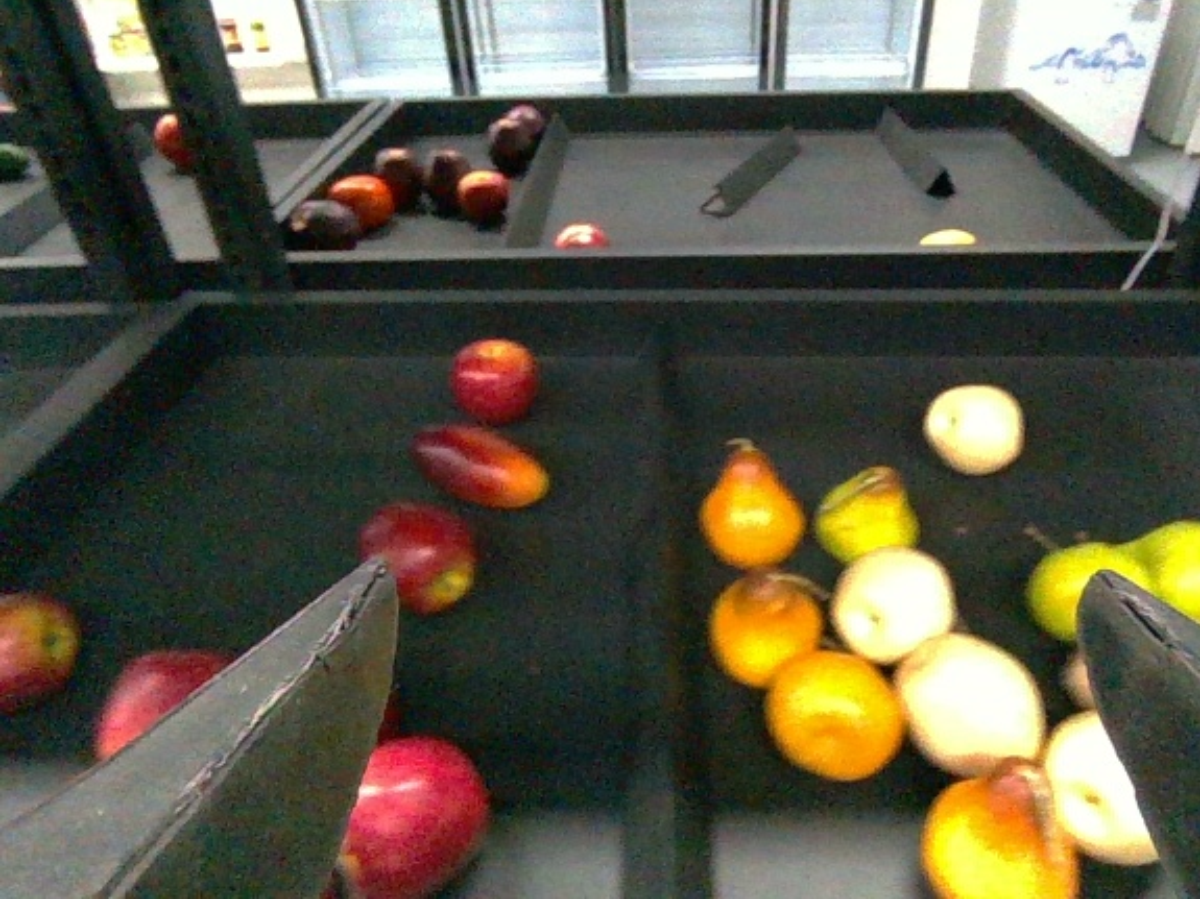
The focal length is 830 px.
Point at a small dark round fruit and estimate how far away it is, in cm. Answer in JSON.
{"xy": [397, 167], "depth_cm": 130.2}
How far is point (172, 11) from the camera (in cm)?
77.5
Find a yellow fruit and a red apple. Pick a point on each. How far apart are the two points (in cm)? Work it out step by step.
Yellow fruit: at (831, 710), depth ≈ 48.3 cm
Red apple: at (38, 628), depth ≈ 55.9 cm
Difference across the image ≈ 52.4 cm
Depth difference = 55.9 - 48.3 = 7.6 cm
Distance = √(difference across the image² + depth difference²) = √(52.4² + 7.6²) = 52.9 cm
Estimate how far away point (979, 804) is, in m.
0.417
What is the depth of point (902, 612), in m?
0.540
